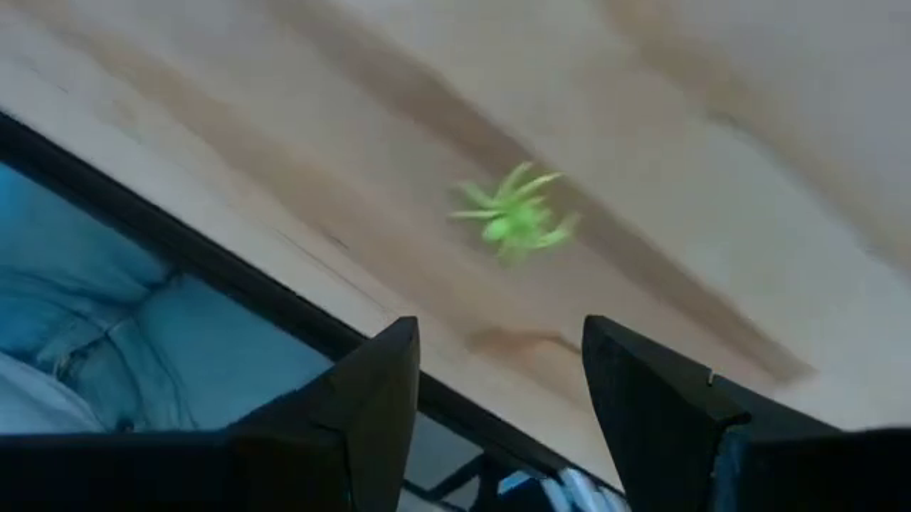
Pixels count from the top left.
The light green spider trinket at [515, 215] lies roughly 4.2 cm from the fingertips.
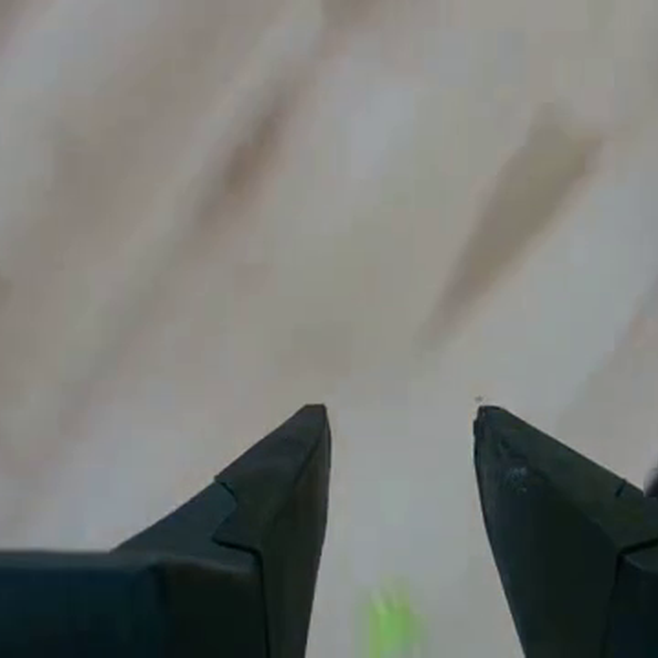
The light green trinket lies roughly 17.6 cm from the fingertips.
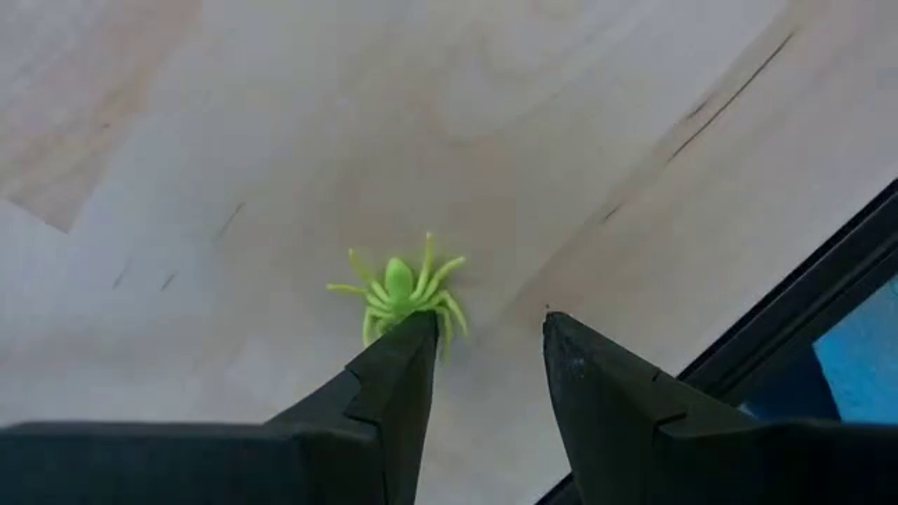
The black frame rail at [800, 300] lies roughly 7.7 cm from the fingertips.
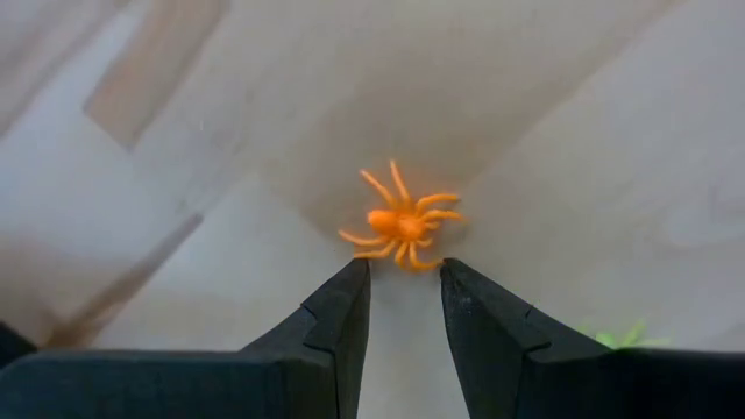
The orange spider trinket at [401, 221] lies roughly 1.8 cm from the fingertips.
